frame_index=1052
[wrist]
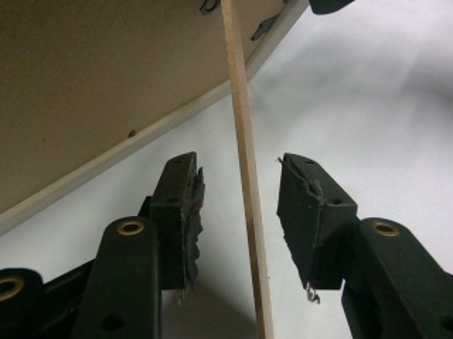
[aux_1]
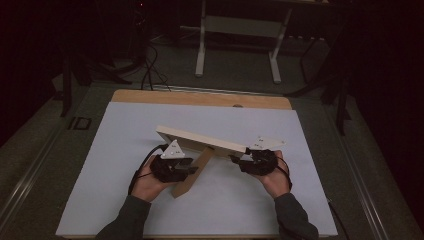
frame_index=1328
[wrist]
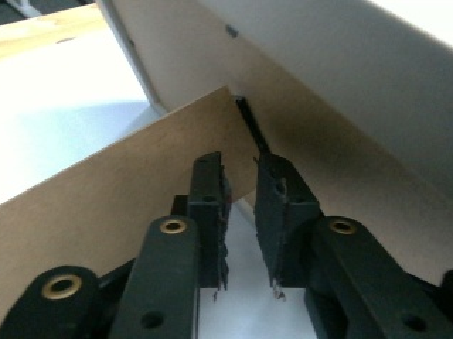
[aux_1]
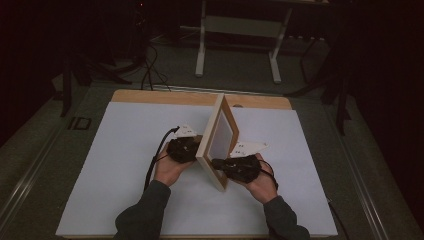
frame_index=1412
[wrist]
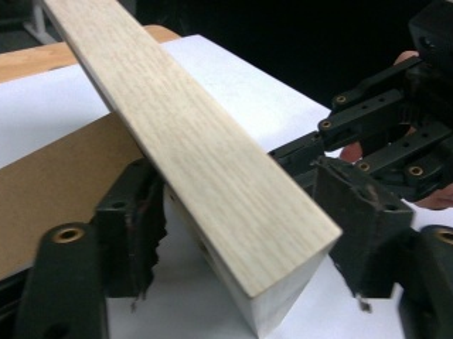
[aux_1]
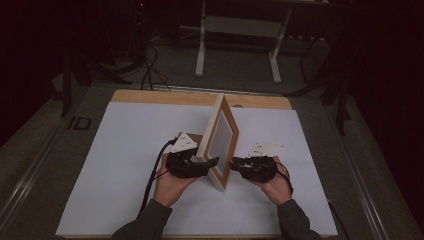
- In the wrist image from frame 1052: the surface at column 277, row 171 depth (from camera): 22.3 cm
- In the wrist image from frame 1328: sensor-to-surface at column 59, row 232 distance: 9.6 cm
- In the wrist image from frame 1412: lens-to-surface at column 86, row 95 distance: 36.0 cm
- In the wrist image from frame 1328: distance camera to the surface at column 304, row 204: 7.9 cm
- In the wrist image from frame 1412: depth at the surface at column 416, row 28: 15.5 cm
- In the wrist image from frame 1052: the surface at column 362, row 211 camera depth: 21.3 cm
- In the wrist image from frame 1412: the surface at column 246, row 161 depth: 7.4 cm
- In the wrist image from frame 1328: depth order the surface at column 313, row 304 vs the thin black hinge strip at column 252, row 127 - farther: The thin black hinge strip at column 252, row 127
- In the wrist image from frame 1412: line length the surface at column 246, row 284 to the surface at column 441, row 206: 21.1 cm
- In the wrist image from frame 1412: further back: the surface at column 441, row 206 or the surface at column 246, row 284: The surface at column 441, row 206
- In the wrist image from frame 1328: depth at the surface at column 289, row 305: 20.0 cm
